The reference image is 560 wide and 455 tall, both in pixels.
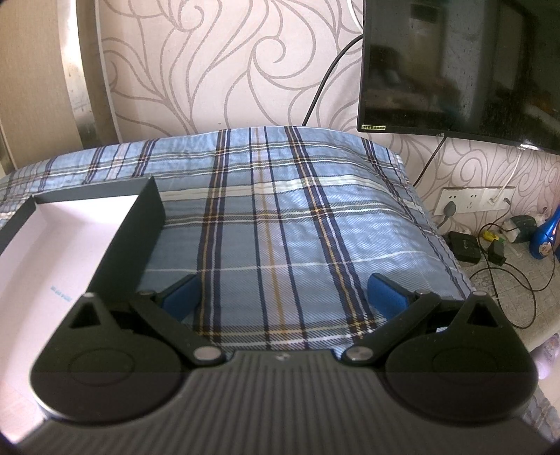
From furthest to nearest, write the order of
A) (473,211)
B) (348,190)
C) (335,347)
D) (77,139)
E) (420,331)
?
(473,211) → (77,139) → (348,190) → (335,347) → (420,331)

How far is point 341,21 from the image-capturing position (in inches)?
13.43

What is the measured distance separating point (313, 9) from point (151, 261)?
42.9cm

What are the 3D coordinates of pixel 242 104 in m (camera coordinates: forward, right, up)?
(0.430, -0.074, 0.197)

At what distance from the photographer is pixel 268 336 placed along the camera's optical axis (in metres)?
0.128

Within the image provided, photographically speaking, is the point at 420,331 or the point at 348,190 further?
the point at 348,190

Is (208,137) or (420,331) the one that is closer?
(420,331)

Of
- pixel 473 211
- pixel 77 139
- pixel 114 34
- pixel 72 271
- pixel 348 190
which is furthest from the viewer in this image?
pixel 473 211

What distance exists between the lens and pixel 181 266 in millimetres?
166

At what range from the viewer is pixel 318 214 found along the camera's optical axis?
0.670 ft

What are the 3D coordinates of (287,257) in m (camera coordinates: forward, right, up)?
(0.172, 0.002, -0.029)

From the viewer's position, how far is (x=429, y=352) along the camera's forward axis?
0.050 meters

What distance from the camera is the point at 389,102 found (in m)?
0.358

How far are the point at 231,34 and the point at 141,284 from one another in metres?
0.397

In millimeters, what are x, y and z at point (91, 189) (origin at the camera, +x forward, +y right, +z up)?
(187, -174, 23)

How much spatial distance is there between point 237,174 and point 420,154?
434mm

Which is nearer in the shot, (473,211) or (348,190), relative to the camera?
(348,190)

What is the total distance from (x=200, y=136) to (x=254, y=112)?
0.159 metres

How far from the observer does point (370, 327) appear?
13.1 centimetres

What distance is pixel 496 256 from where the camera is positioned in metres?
0.581

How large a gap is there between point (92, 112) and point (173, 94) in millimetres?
156

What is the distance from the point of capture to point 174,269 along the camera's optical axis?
164 mm

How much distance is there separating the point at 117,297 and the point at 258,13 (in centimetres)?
43.2
